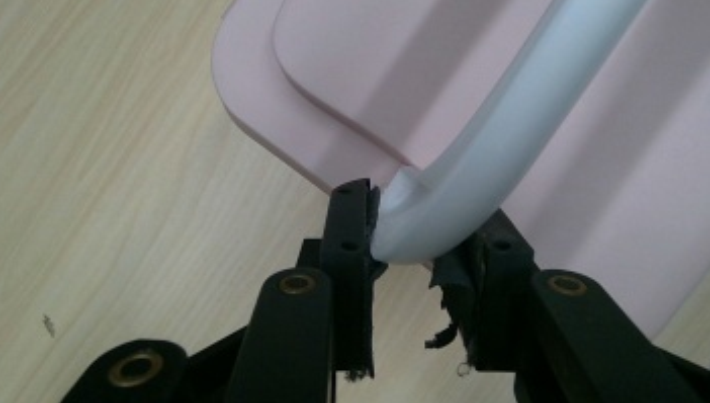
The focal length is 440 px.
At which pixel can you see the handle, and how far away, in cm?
[435,225], 8.5 cm

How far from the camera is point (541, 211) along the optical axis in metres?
0.113

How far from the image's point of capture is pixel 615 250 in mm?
108

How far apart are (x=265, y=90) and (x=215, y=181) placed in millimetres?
160

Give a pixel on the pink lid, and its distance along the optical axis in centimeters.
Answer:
(415, 63), 12.7 centimeters

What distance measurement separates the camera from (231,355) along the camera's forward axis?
70 millimetres

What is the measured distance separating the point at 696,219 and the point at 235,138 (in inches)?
9.75

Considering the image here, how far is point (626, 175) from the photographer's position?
0.357 ft

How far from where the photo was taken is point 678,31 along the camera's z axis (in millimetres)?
112

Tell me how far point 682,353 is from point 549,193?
20.7cm

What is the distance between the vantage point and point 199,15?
0.294m

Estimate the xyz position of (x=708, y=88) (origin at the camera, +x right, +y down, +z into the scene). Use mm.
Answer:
(90, -29, 108)

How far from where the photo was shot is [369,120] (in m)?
0.125

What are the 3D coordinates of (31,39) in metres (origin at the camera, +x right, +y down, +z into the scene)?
(-0.229, -0.114, 0.312)

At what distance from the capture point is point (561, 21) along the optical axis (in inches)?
2.60

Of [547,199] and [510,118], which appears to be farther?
[547,199]

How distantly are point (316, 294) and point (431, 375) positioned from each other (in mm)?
218

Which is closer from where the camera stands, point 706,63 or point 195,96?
point 706,63
